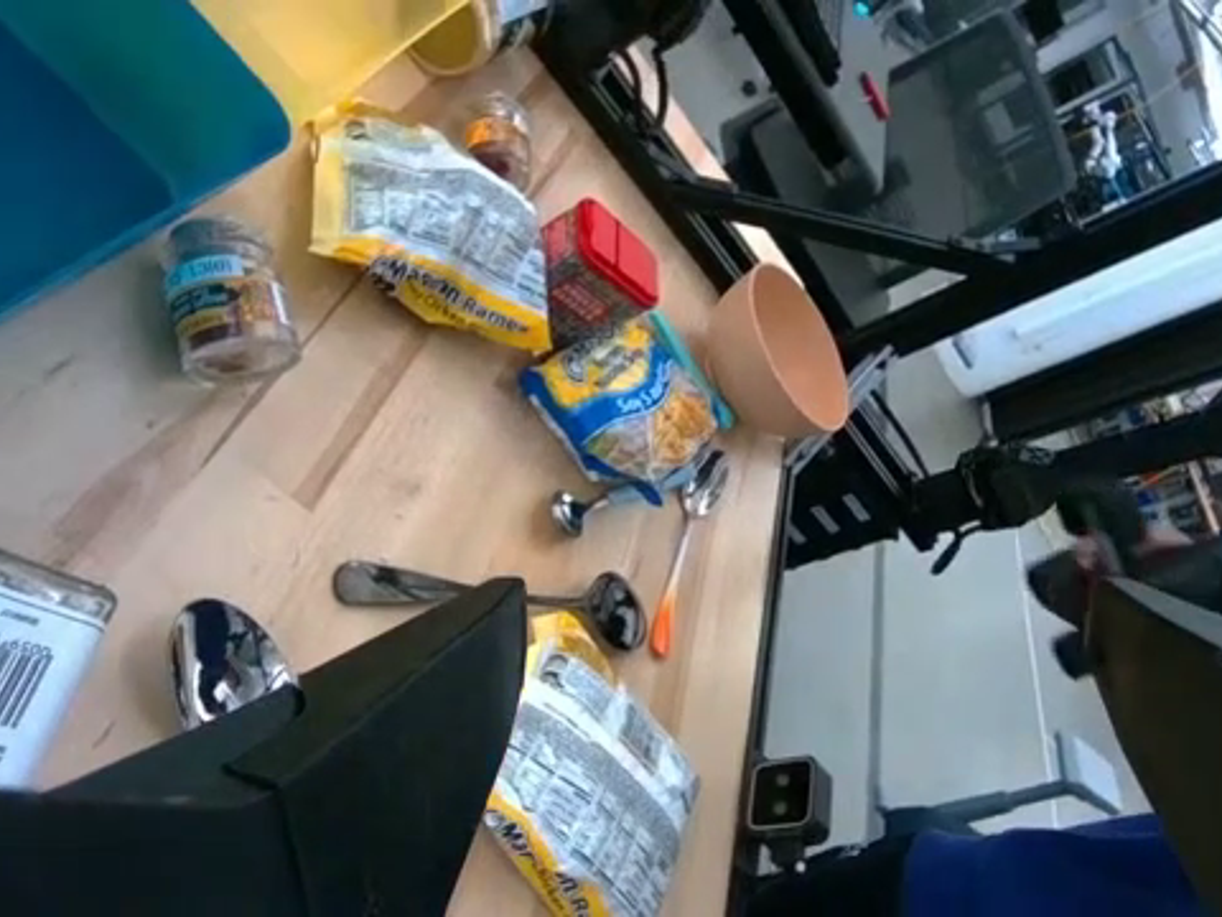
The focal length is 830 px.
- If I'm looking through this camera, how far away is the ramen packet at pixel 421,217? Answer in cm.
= 39.8
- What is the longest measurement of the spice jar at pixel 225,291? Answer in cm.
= 6.4
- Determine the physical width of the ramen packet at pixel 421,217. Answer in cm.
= 8.3
